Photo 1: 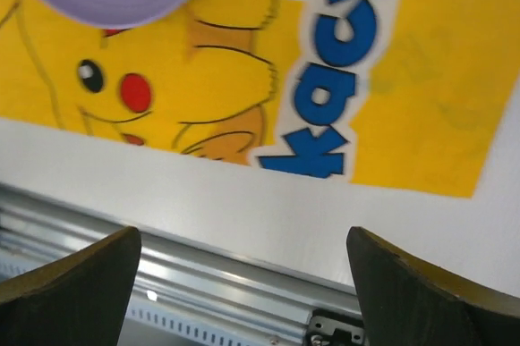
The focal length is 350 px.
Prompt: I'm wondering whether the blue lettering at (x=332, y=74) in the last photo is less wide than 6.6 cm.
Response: Yes.

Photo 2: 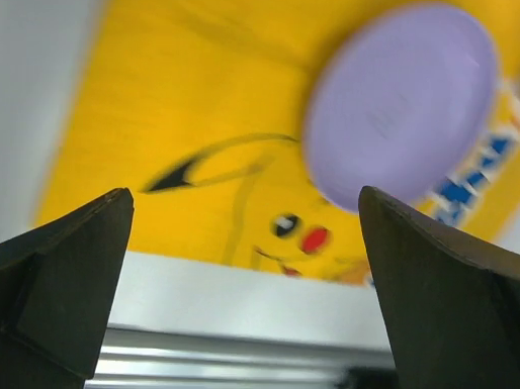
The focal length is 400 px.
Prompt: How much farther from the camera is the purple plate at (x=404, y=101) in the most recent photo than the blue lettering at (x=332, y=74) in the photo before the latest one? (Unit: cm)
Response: 9.7

